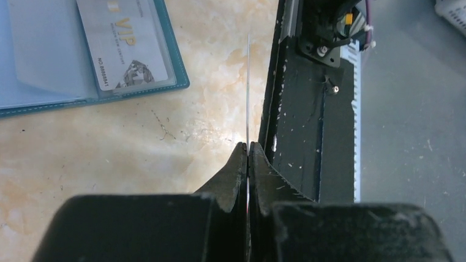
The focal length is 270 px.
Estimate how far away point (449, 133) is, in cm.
45.7
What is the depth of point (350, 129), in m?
0.338
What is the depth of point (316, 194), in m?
0.289
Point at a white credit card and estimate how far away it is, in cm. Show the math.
Location: (119, 23)
Endpoints: (89, 45), (157, 32)
Size in pixels = √((157 - 89)² + (45 - 32)²) = 69 px
Real size ≈ 5.6 cm
Distance from the camera = focal length · real size / size in pixels = 270 · 5.6 / 69 = 21.9 cm
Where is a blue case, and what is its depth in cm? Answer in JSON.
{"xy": [1, 72], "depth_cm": 17.4}
